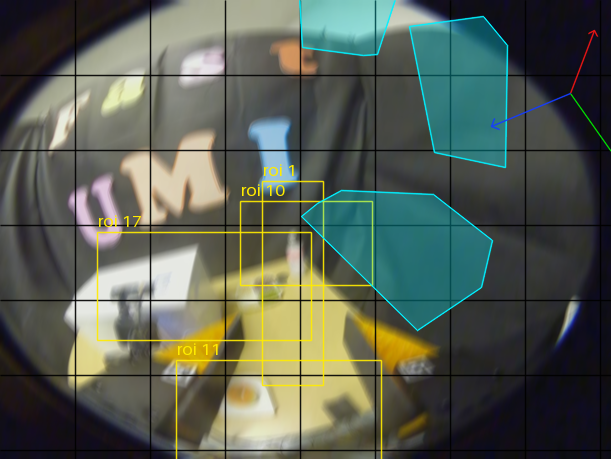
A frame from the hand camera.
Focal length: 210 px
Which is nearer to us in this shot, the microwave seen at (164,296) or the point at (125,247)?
the microwave seen at (164,296)
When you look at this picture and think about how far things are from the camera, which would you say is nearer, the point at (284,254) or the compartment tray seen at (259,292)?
the compartment tray seen at (259,292)
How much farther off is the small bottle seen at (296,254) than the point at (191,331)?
~404 mm
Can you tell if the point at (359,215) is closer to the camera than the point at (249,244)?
no
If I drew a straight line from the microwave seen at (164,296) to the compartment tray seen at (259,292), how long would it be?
~396 mm
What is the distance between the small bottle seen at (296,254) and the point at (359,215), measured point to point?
~420 mm
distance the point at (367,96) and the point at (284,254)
~952 mm
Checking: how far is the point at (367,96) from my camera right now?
~747 mm
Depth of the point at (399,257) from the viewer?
~847 mm
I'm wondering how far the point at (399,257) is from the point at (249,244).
~662 mm
